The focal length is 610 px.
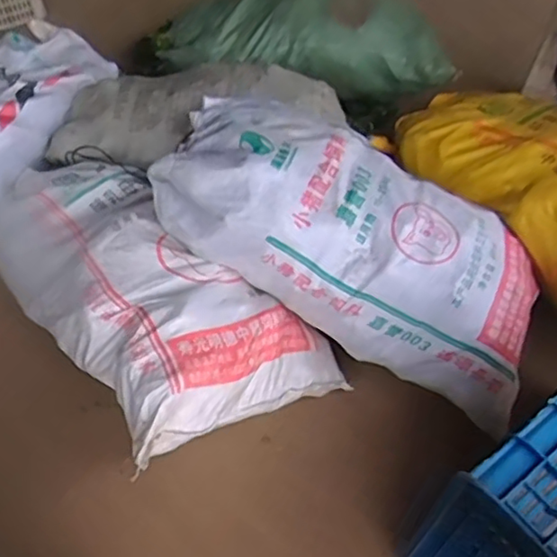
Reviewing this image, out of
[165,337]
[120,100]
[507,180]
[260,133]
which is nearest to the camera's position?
[165,337]

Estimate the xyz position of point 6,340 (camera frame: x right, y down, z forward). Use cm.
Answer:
(-87.7, 20.0, 195.7)

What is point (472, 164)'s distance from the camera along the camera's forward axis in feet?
4.910

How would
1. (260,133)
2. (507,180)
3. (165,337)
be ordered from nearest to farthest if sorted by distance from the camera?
1. (165,337)
2. (260,133)
3. (507,180)

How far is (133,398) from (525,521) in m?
0.729

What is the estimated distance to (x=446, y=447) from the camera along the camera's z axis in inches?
52.59

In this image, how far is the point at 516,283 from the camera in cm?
134.0

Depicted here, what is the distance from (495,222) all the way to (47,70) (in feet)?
4.503

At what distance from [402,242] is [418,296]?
0.378 ft

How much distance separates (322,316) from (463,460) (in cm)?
43.1

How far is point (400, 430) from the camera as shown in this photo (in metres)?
1.369

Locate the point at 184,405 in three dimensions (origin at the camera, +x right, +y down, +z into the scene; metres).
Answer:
(-0.179, 0.240, 1.153)

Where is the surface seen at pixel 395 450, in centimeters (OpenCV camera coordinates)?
(25.8, 38.0, 135.3)

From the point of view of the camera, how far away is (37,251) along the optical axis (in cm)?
149.7

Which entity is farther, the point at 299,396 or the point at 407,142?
the point at 407,142

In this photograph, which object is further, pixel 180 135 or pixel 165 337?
pixel 180 135

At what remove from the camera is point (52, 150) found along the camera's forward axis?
5.453 ft

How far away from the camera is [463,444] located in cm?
132.9

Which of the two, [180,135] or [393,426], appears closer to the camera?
[393,426]

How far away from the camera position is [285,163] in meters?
1.273

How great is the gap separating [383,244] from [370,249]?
30mm

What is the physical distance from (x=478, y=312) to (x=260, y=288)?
1.481 ft

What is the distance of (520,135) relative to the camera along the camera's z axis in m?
1.490
